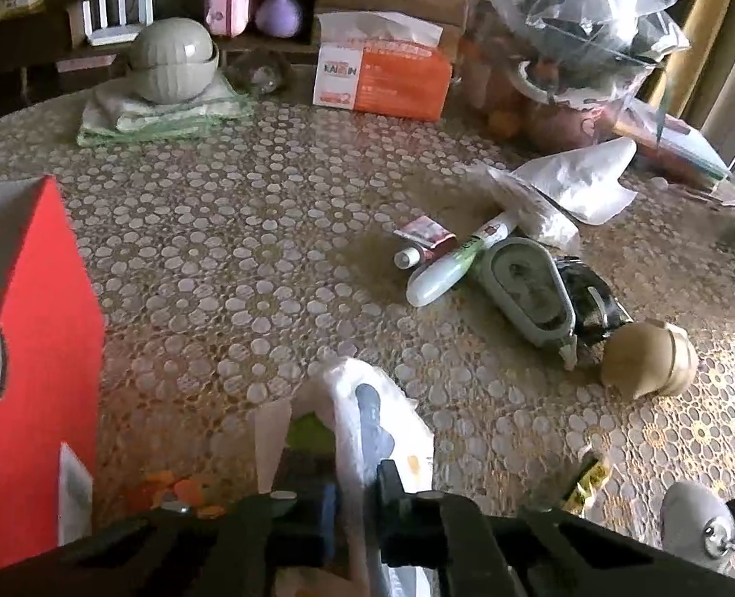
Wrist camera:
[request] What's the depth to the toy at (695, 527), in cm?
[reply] Roughly 15.0 centimetres.
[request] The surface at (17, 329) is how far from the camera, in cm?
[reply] Approximately 14.1 centimetres.
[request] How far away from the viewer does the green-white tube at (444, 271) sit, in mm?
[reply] Its depth is about 311 millimetres.
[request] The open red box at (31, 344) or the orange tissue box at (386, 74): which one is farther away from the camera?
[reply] My answer is the orange tissue box.
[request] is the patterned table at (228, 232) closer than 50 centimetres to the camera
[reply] yes
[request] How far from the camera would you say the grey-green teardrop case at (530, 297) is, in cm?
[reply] It's 30.6 centimetres away.
